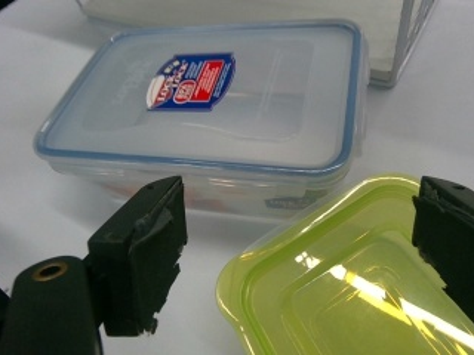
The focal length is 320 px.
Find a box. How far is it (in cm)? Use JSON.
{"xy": [391, 19], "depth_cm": 28.3}
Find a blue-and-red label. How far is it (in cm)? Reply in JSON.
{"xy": [190, 83], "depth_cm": 20.5}
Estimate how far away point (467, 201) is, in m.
0.080
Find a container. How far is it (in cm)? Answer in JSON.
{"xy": [221, 105], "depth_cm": 18.9}
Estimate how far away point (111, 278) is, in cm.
6.6
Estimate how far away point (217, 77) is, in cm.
20.3
